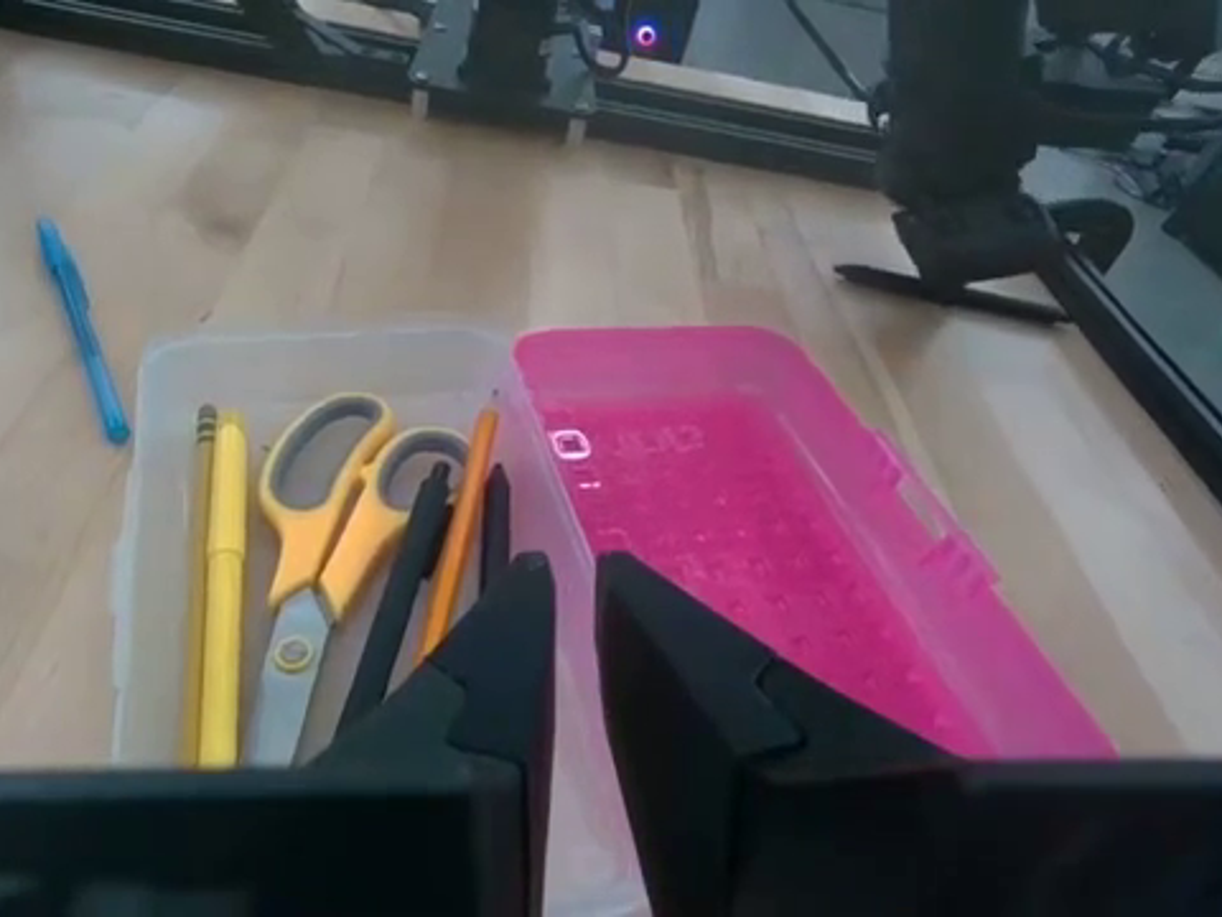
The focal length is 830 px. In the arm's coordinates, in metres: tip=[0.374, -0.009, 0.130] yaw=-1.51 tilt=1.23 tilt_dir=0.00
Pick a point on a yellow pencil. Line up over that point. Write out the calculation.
Yellow pencil: at (220, 587)
Spot straight below the gripper: below the picture
Offset right in the picture ≈ -0.078 m
Offset up in the picture ≈ 0.092 m
Picture right, in the arm's axes = (cos(yaw), sin(yaw)) = (cos(-1.51), sin(-1.51)) = (0.061, -0.998)
Picture up, in the arm's axes = (-sin(yaw), cos(yaw)) = (0.998, 0.061)
Move = offset right * picture right + offset up * picture up = -0.078 * (0.061, -0.998) + 0.092 * (0.998, 0.061) = (0.087, 0.083) m
Target = tip + move = (0.374, -0.009) + (0.087, 0.083) = (0.461, 0.074) m
Distance to move = sqrt(0.087^2 + 0.083^2) = 0.120 m
Lined up already (within 0.02 m)? 0.120 >= 0.02, so no
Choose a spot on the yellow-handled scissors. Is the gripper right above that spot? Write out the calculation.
Yellow-handled scissors: at (327, 520)
Spot straight below the gripper: below the picture
Offset right in the picture ≈ -0.051 m
Offset up in the picture ≈ 0.124 m
Picture right, in the arm's axes = (cos(yaw), sin(yaw)) = (cos(-1.51), sin(-1.51)) = (0.061, -0.998)
Picture up, in the arm's axes = (-sin(yaw), cos(yaw)) = (0.998, 0.061)
Move = offset right * picture right + offset up * picture up = -0.051 * (0.061, -0.998) + 0.124 * (0.998, 0.061) = (0.121, 0.058) m
Target = tip + move = (0.374, -0.009) + (0.121, 0.058) = (0.495, 0.049) m
Distance to move = sqrt(0.121^2 + 0.058^2) = 0.134 m
Lined up (within 0.02 m)? 0.134 >= 0.02, so no
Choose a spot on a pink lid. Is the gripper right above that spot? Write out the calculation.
Pink lid: at (765, 533)
Spot straight below the gripper: below the picture
Offset right in the picture ≈ 0.112 m
Offset up in the picture ≈ 0.152 m
Picture right, in the arm's axes = (cos(yaw), sin(yaw)) = (cos(-1.51), sin(-1.51)) = (0.061, -0.998)
Picture up, in the arm's axes = (-sin(yaw), cos(yaw)) = (0.998, 0.061)
Move = offset right * picture right + offset up * picture up = 0.112 * (0.061, -0.998) + 0.152 * (0.998, 0.061) = (0.159, -0.103) m
Target = tip + move = (0.374, -0.009) + (0.159, -0.103) = (0.533, -0.112) m
Distance to move = sqrt(0.159^2 + (-0.103)^2) = 0.189 m
Lined up (within 0.02 m)? 0.189 >= 0.02, so no
